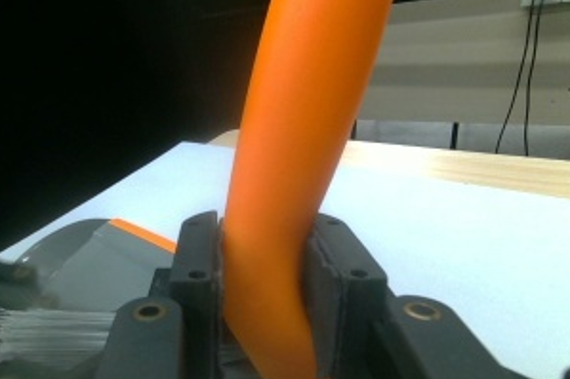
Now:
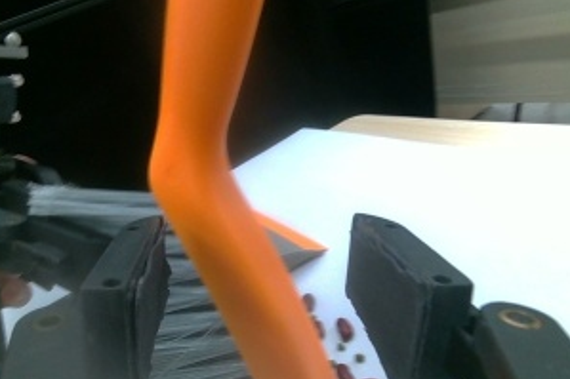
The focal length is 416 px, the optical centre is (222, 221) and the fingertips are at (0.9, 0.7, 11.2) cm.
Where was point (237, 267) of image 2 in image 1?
[256, 325]
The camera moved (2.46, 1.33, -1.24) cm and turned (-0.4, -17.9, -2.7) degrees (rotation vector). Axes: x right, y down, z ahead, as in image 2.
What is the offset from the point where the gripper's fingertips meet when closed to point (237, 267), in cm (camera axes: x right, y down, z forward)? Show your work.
Same point in image 1: (256, 325)
Lens distortion: small
With the camera's turn undone = (256, 325) rotated by (0.4, 17.9, 2.7) degrees = (389, 335)
Parallax in x = 389 - 237 = 152 px
Pixels from centre = 389 - 222 = 167 px
Depth = (focal length * move right - pixels from centre * move ahead) / parallax = (416 * 2.46 - 167 * (-1.24)) / 152 = (1023.36 - (-207.08)) / 152 = 1230.44 / 152 = 8.1 cm
Right of the camera = (x - centre x) * depth / focal length = (237 - 222) * 8.1 / 416 = 0.3 cm
Down from the camera = (y - centre y) * depth / focal length = (267 - 221) * 8.1 / 416 = 0.9 cm
From the fingertips = (right, down, depth) - fingertips = (0.3, 0.9, 8.1) - (0.9, 0.7, 11.2) = (-0.6, 0.2, -3.1) cm
Is that point where the fingertips would close? maybe
